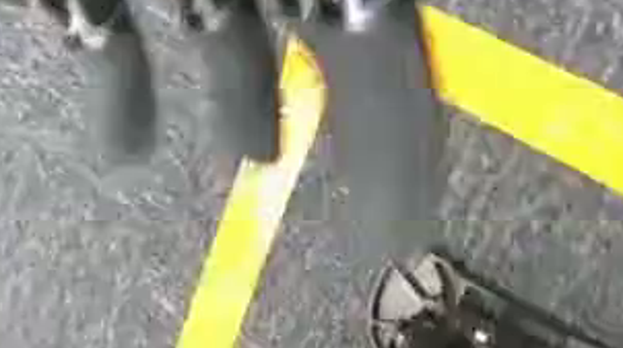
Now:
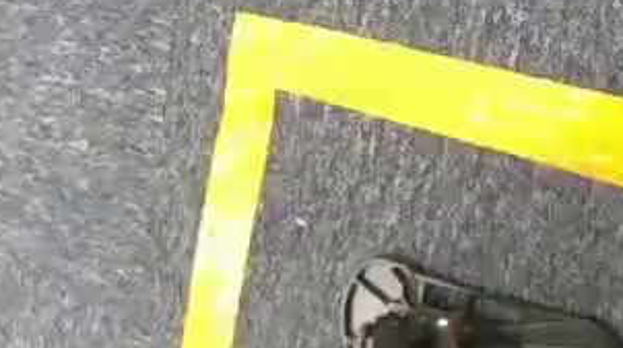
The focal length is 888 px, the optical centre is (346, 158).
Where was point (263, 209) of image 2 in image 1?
[307, 168]
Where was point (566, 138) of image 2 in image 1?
out of view
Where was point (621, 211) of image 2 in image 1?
out of view
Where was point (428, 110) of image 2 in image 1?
[504, 108]
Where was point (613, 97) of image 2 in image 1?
out of view
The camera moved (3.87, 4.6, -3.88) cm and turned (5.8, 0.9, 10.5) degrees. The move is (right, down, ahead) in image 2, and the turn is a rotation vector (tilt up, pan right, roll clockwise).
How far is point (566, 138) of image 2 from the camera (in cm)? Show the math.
In image 1: out of view, so can't triangulate
Depth by eye: about 61.3 cm
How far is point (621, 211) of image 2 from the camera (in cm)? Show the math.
In image 1: out of view, so can't triangulate
Depth by eye: about 59.6 cm
